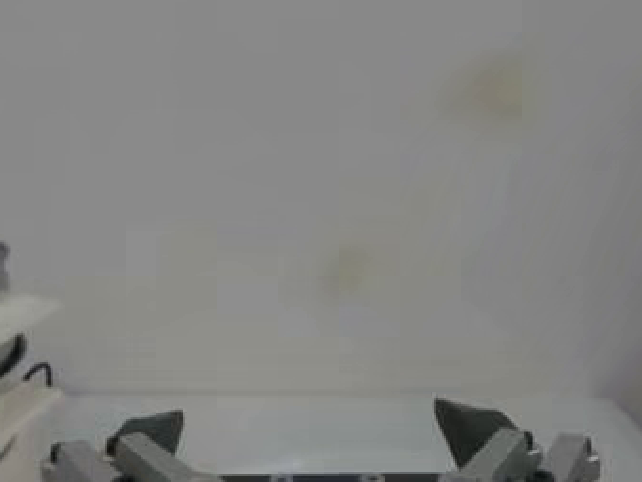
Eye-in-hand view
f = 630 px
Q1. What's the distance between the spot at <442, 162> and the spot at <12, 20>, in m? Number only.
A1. 0.475

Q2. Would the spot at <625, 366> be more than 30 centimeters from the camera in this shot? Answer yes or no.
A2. yes

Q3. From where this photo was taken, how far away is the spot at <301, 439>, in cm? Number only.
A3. 60.8

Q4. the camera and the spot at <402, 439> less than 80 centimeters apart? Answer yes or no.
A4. yes

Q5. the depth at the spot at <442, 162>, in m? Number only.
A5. 0.665

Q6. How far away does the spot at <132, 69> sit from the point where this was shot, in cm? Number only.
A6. 65.3

